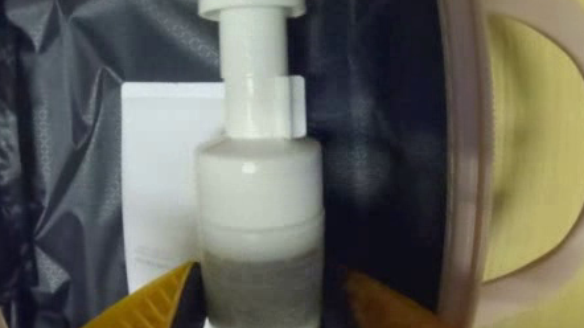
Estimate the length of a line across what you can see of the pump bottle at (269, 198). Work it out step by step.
Real size ≈ 3.4 cm
Opposite edges: (196, 199), (323, 198)
Apparent size = √((323 − 196)² + (199 − 198)²) = 127 px
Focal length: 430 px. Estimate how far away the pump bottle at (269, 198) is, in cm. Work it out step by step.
Depth = focal length × real size ÷ apparent size = 430 × 3.4 ÷ 127 = 11.5 cm
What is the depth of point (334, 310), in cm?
11.0
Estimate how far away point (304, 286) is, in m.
0.117
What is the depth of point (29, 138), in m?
0.248
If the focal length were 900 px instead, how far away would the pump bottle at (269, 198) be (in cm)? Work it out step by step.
Depth = focal length × real size ÷ apparent size = 900 × 3.4 ÷ 127 = 24.1 cm
